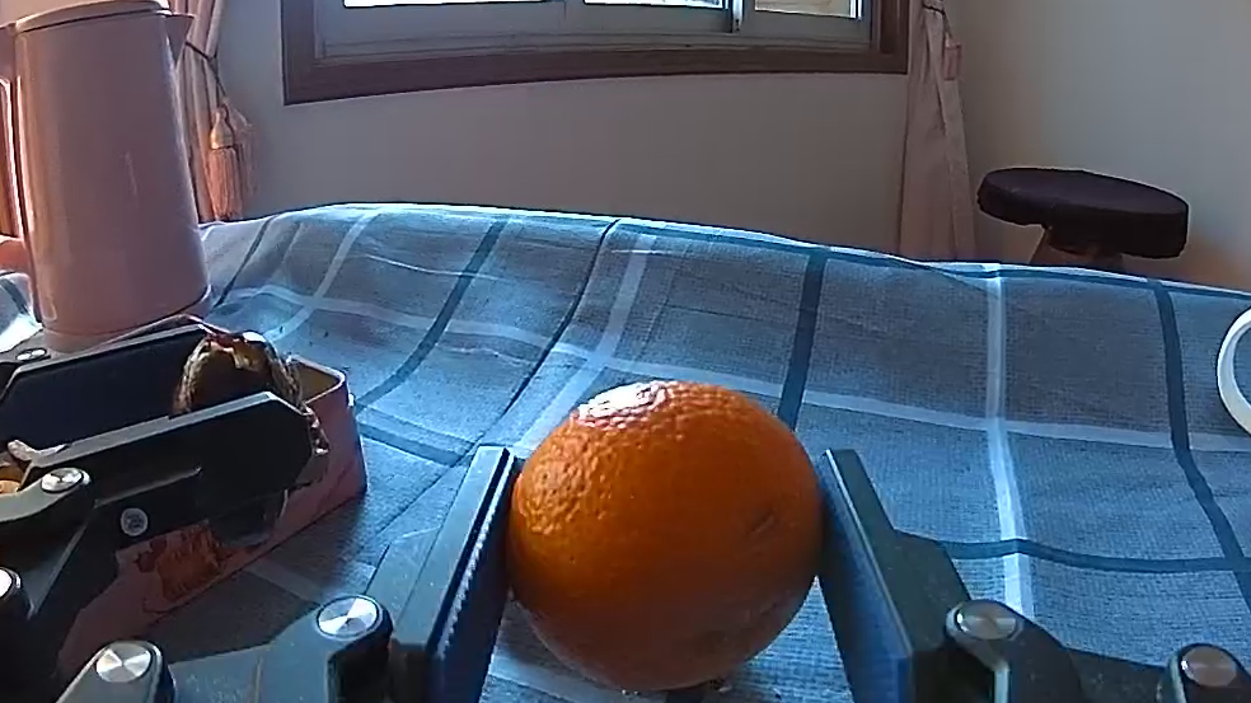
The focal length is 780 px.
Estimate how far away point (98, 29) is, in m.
0.382
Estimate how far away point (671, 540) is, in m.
0.091
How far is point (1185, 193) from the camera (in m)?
1.960
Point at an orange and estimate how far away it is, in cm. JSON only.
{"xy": [668, 511], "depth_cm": 9.3}
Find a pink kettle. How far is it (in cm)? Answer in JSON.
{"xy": [95, 190], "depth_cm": 40.8}
